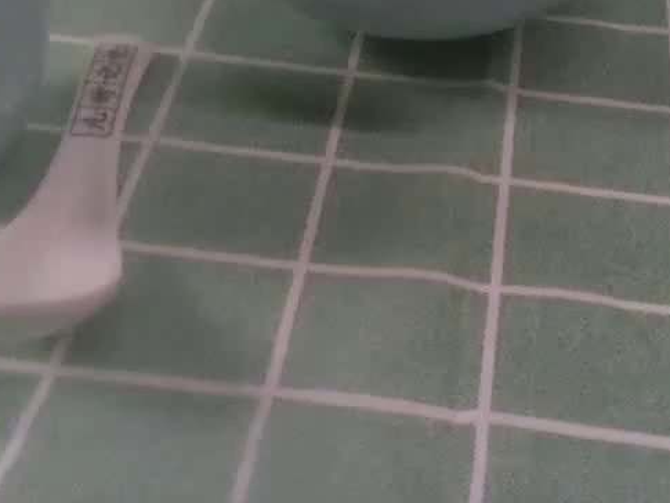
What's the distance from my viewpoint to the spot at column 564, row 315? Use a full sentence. The range from the camera to the spot at column 564, row 315 is 29.7 centimeters.
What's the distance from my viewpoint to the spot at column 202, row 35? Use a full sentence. The range from the camera to the spot at column 202, row 35 is 37.5 centimeters.
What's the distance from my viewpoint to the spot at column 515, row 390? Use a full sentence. The range from the camera to the spot at column 515, row 390 is 28.1 centimeters.
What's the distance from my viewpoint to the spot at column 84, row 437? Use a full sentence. The range from the camera to the spot at column 84, row 437 is 27.4 centimeters.
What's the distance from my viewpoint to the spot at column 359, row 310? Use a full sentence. The range from the camera to the spot at column 359, row 310 is 29.9 centimeters.
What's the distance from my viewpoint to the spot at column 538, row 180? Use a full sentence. The range from the camera to the spot at column 538, row 180 is 33.1 centimeters.
